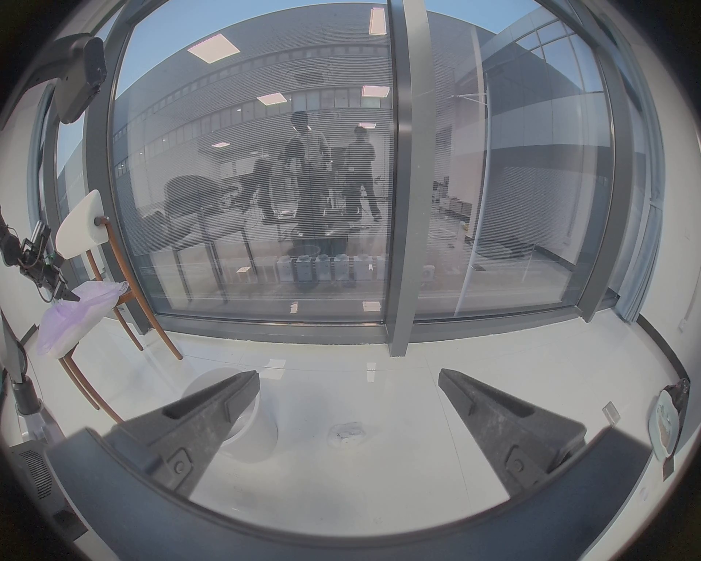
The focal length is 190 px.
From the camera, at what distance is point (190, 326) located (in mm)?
810

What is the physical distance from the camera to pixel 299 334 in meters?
0.809

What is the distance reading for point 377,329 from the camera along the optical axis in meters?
0.794

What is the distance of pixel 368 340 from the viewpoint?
804 millimetres
